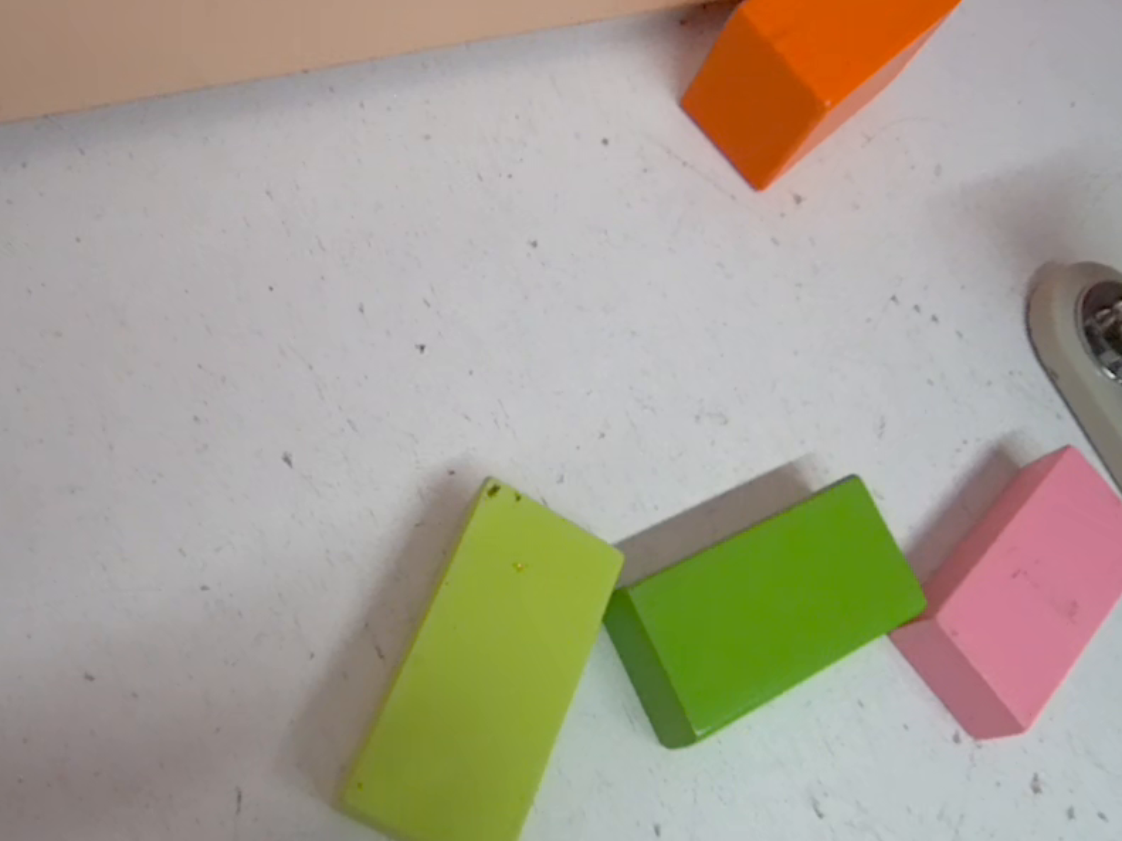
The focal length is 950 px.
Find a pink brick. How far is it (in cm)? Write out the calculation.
Position in the image: (1030, 586)
Edge pixels: (943, 701), (1107, 483)
Size in the image = sqrt((1107 - 943)^2 + (701 - 483)^2) = 273 px
True size ≈ 6.1 cm
Distance from the camera = focal length * true size / size in the image = 950 * 6.1 / 273 = 21.2 cm
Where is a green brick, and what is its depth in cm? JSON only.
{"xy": [783, 597], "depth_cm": 17.9}
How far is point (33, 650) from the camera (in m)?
0.155
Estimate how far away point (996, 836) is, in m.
0.193
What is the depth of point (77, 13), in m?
0.159
